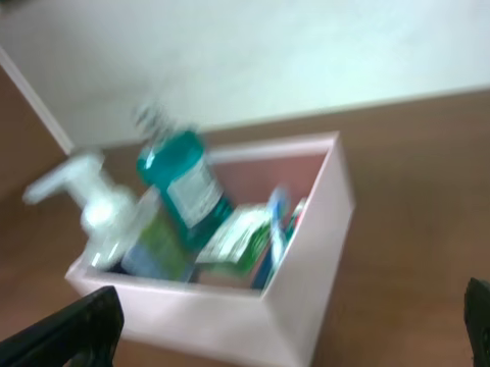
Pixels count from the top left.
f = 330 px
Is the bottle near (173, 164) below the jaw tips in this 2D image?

no

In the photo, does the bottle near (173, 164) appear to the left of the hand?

yes

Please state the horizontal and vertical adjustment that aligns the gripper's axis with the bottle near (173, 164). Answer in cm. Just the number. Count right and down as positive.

[-11.2, 5.4]

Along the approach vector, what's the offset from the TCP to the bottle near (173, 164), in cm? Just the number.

24.6

